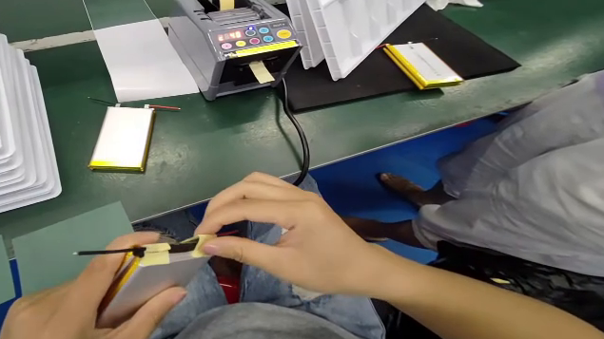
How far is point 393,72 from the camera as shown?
53.0 cm

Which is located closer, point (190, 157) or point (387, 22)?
point (190, 157)

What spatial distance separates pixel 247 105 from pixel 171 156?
0.157m

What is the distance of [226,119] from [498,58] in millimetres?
513

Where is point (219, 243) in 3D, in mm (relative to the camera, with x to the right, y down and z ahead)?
(-55, 65, 208)

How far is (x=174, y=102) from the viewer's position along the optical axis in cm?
39.1

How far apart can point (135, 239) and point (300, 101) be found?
1.150ft

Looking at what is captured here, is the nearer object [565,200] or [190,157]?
[190,157]

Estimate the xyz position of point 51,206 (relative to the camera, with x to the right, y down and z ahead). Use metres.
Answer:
(-0.279, 0.066, 0.292)

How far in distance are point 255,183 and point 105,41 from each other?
1.457ft

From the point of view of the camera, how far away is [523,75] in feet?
2.095

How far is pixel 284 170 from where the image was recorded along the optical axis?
413 mm

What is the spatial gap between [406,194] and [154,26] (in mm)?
1185

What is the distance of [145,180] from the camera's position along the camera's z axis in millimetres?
337

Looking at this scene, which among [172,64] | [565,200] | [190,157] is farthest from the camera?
[565,200]

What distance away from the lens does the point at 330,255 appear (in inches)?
8.28

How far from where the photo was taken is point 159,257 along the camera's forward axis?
0.578 feet

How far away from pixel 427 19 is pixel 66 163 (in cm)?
72.8

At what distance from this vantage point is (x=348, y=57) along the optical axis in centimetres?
47.8

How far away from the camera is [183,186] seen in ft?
1.163

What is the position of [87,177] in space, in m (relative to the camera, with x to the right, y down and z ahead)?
(-0.253, 0.022, 0.314)

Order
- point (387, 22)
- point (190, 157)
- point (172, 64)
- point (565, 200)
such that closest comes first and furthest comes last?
point (190, 157) → point (172, 64) → point (565, 200) → point (387, 22)
